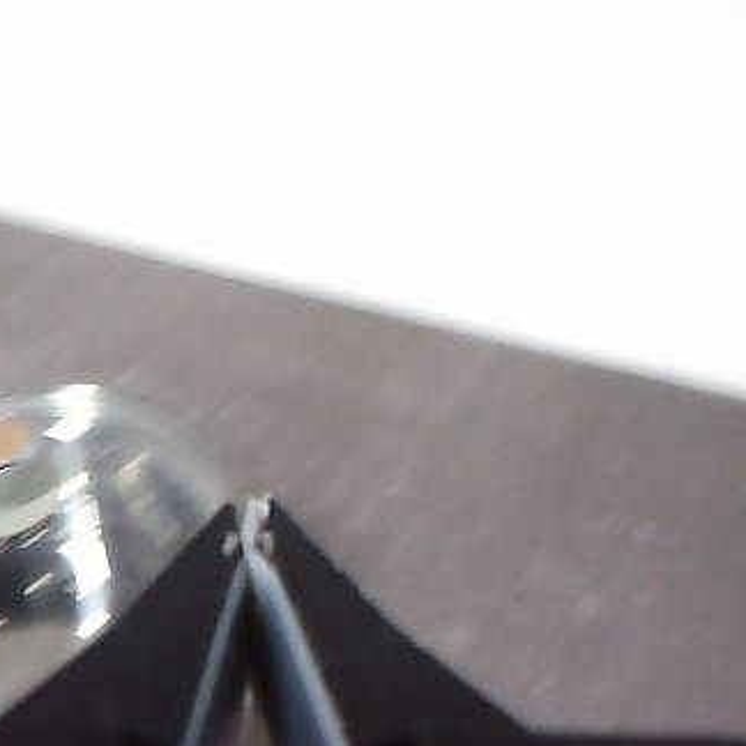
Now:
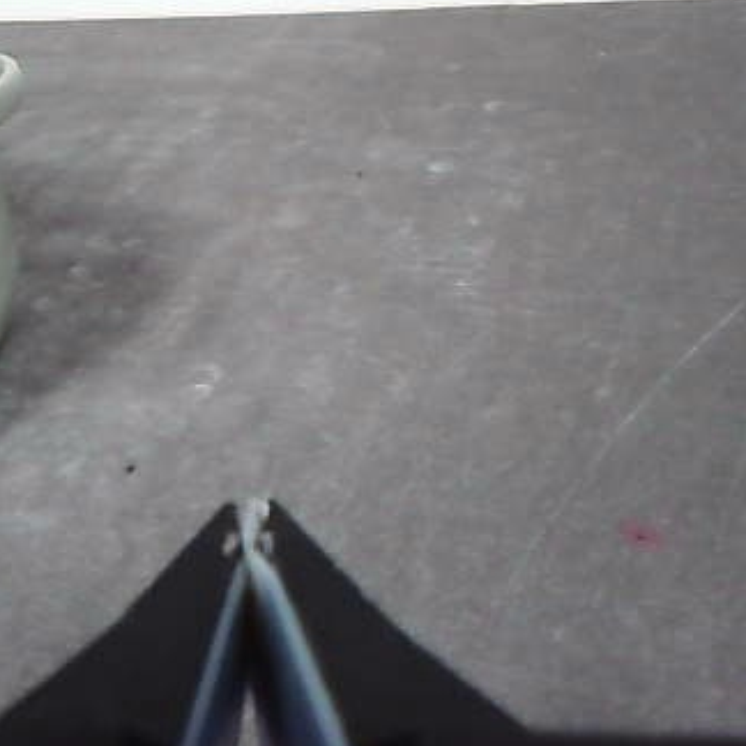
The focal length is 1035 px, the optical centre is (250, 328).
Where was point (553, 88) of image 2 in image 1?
[710, 515]
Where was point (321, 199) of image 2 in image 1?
[495, 610]
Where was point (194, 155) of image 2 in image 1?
[398, 518]
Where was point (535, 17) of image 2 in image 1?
[711, 401]
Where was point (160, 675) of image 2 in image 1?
on the gripper
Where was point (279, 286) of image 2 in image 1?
hidden
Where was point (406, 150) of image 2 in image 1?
[573, 565]
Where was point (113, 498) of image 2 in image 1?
out of view
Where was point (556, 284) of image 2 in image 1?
out of view
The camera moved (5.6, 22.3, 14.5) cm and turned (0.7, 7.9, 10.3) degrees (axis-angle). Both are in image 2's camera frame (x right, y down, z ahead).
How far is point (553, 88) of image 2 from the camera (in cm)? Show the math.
Same point in image 1: (710, 515)
Lens distortion: small
Corrected for the turn = (710, 515) rotated by (-0.7, -7.9, -10.3) degrees = (575, 449)
Shift in y = 449 - 88 = 361 px
Pixels from centre = 449 - 328 = 121 px
Depth = (focal length × move down - pixels from centre × move ahead) / shift = (1035 × 22.3 - 121 × 14.5) / 361 = (23080.5 - 1754.5) / 361 = 21326 / 361 = 59.1 cm
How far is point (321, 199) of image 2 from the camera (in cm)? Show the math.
Same point in image 1: (495, 610)
Lens distortion: small
Corrected for the turn = (495, 610) rotated by (-0.7, -7.9, -10.3) degrees = (396, 581)
Shift in y = 581 - 199 = 382 px
Pixels from centre = 581 - 328 = 253 px
Depth = (focal length × move down - pixels from centre × move ahead) / shift = (1035 × 22.3 - 253 × 14.5) / 382 = (23080.5 - 3668.5) / 382 = 19412 / 382 = 50.8 cm
